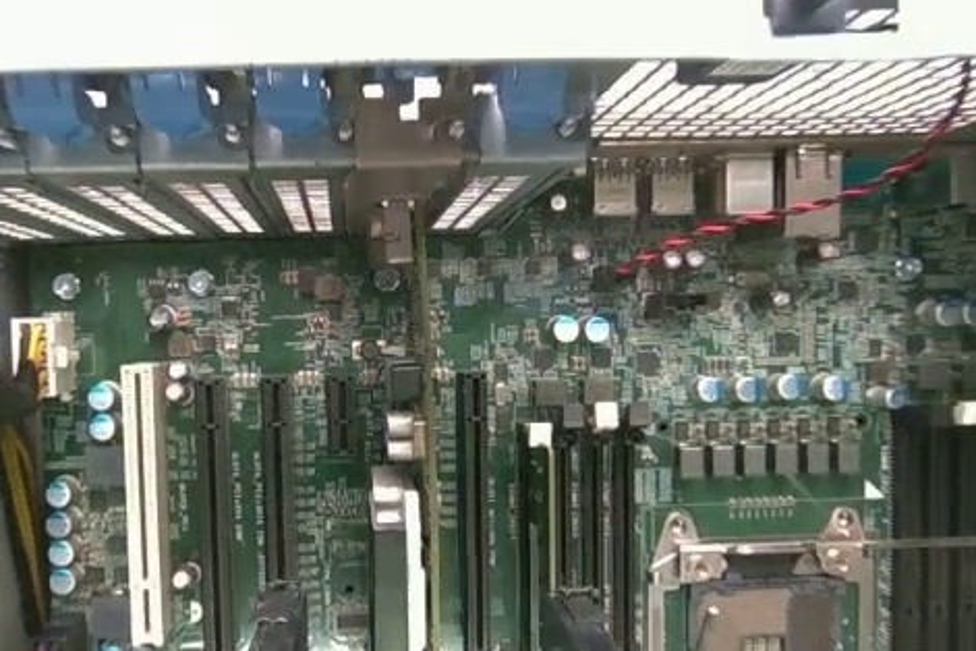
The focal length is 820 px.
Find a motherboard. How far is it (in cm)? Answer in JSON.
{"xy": [494, 423], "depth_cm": 26.1}
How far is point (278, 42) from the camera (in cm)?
10.6
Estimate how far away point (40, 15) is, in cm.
10.5
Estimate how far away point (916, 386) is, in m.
0.26
